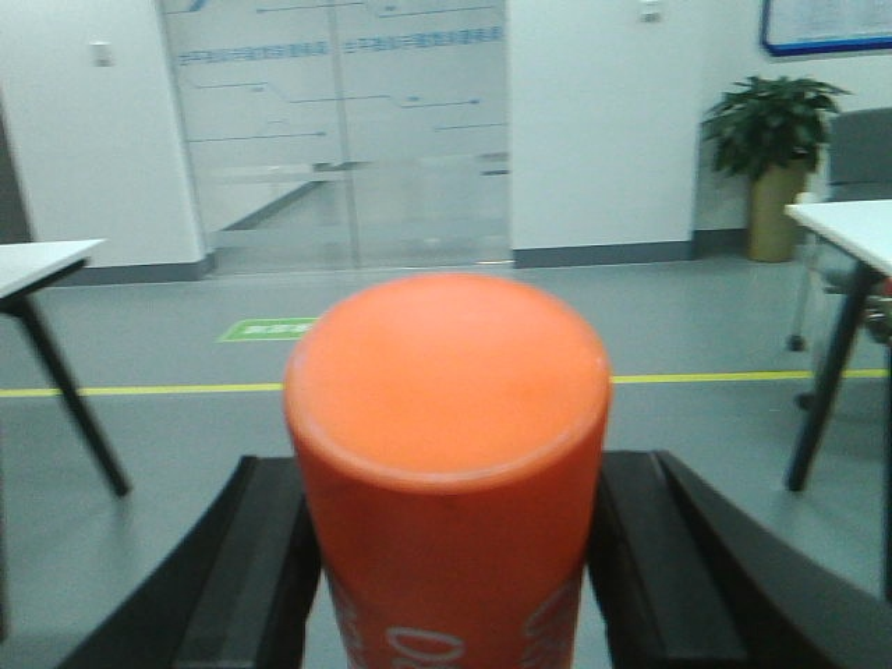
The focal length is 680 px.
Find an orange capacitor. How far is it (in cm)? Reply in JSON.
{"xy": [446, 446], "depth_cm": 7.9}
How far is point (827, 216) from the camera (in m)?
1.68
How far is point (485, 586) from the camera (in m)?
0.08
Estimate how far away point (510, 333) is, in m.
0.09
